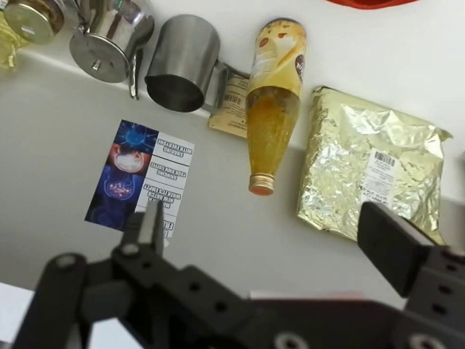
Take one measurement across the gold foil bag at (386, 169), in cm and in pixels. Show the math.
Physical size ≈ 24.9 cm
Edge pixels: (305, 159), (441, 177)
Size in pixels = √((441 - 305)² + (177 - 159)²) = 137 px
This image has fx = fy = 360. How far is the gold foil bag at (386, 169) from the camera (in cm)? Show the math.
Distance from the camera = focal length × physical size / size in pixels = 360 × 24.9 / 137 = 65.4 cm
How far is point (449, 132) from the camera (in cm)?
64.2
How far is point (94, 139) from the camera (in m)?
0.550
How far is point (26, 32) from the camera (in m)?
0.519
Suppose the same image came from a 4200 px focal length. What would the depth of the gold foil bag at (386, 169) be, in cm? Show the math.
Distance from the camera = focal length × physical size / size in pixels = 4200 × 24.9 / 137 = 763.4 cm
